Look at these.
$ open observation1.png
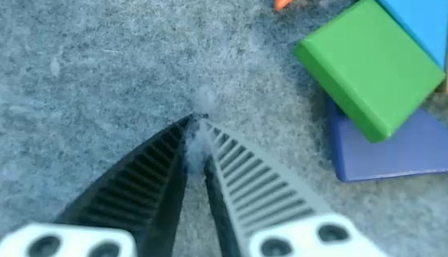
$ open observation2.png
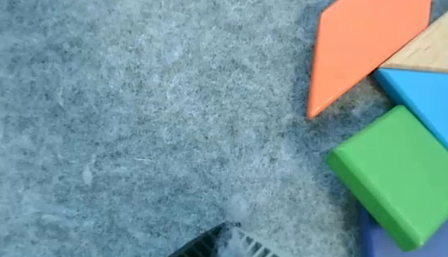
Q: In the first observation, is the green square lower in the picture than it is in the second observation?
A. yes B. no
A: B
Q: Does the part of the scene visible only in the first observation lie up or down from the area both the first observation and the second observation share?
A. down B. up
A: A
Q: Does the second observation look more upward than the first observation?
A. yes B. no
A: A
